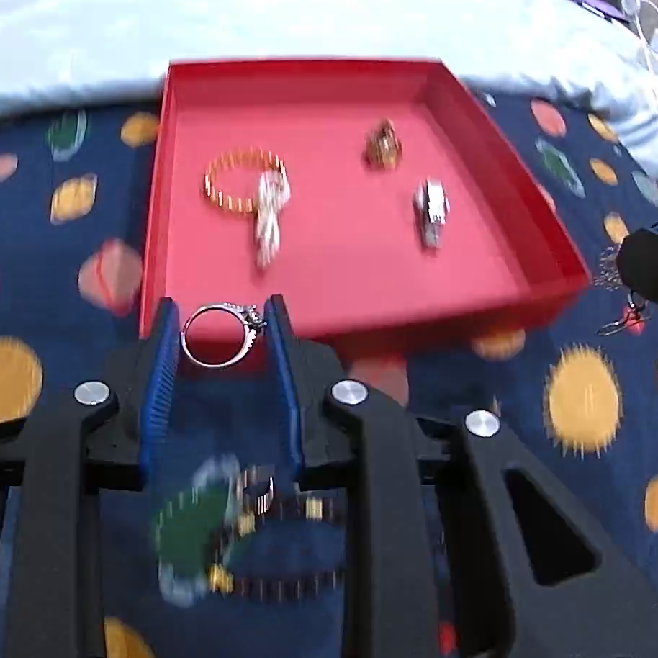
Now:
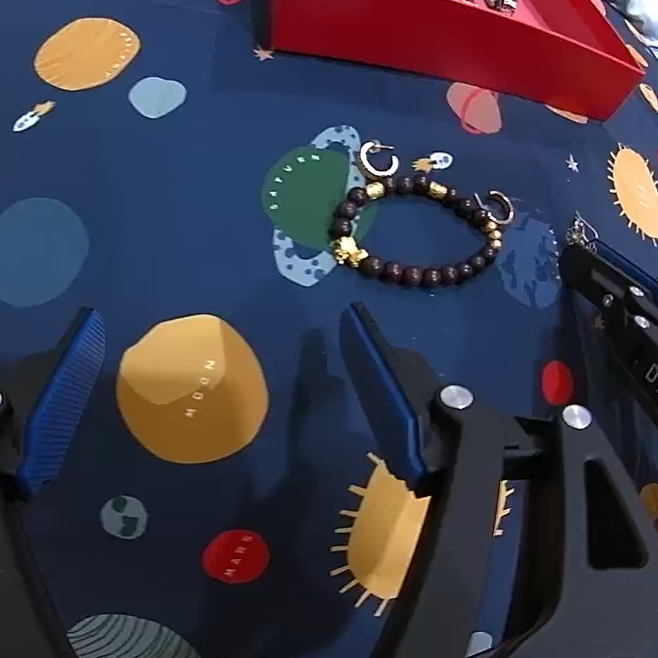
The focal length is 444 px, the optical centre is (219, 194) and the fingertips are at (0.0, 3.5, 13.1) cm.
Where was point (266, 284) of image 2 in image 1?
[154, 602]
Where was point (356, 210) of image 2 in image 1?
[227, 543]
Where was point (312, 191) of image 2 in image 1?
[191, 526]
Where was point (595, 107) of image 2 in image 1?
[534, 319]
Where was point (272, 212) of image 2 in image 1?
[157, 546]
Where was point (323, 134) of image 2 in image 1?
[203, 470]
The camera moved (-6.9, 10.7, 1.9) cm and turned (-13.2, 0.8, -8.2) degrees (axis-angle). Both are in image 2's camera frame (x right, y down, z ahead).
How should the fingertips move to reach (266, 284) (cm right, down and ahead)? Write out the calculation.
Same point in image 1: (154, 602)
Lens distortion: too large to triangulate
Estimated depth ≈ 14.7 cm
Right of the camera = (x − centre x) × depth ÷ focal length = (266 − 219) × 14.7 ÷ 444 = 1.6 cm
Down from the camera = (y − centre y) × depth ÷ focal length = (284 − 194) × 14.7 ÷ 444 = 3.0 cm
Offset = (right, down, depth) − fingertips = (1.6, 3.0, 14.7) − (0.0, 3.5, 13.1) = (1.6, -0.5, 1.6) cm
Is that point where the fingertips would close? no
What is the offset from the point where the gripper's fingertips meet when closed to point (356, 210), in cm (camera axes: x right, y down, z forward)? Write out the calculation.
Same point in image 1: (227, 543)
Lens distortion: too large to triangulate
Estimated depth ≈ 16.2 cm
Right of the camera ≈ 5.2 cm
Down from the camera ≈ 0.6 cm
Offset = (right, down, depth) − fingertips = (5.2, 0.6, 16.2) − (0.0, 3.5, 13.1) = (5.2, -2.9, 3.1) cm
Is that point where the fingertips would close? no
